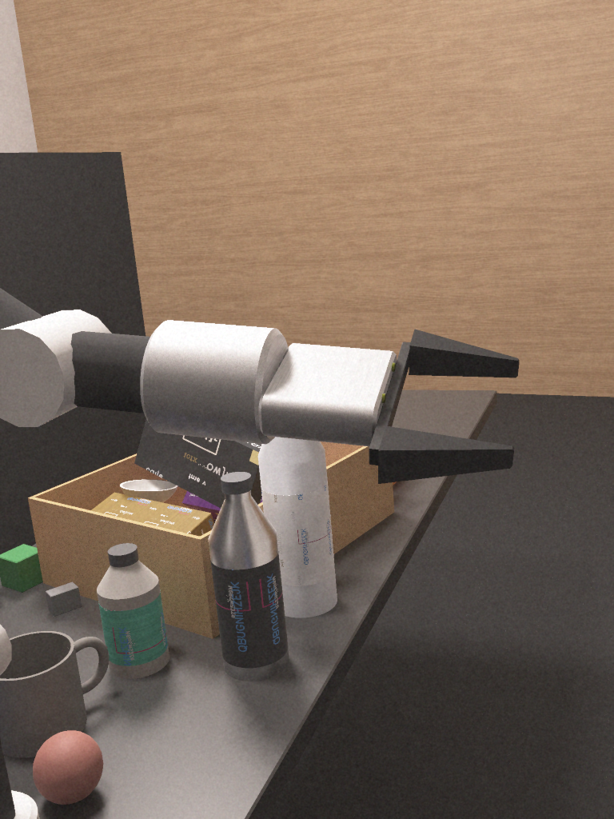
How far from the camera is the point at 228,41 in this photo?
4564 mm

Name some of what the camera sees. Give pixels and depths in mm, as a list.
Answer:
- bowl (149,486): 1168 mm

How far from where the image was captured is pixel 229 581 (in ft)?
2.737

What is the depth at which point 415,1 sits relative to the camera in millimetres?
4094

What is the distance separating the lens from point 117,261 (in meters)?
2.040

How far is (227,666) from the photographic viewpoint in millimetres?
871

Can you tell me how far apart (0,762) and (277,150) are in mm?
4315

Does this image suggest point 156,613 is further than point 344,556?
No

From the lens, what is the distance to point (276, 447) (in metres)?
0.933

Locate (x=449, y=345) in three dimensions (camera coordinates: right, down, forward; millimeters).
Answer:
(82, -37, 490)

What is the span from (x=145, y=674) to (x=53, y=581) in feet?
0.913

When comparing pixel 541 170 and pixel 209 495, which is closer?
pixel 209 495

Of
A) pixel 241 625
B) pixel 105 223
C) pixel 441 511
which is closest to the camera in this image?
pixel 241 625

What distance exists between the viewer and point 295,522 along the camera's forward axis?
3.098 ft

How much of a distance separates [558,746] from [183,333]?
1.586 metres

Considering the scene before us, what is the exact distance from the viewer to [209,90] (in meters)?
4.692

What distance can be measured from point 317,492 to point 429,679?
1228mm

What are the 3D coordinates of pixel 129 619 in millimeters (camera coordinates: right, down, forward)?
(-180, 213, 865)
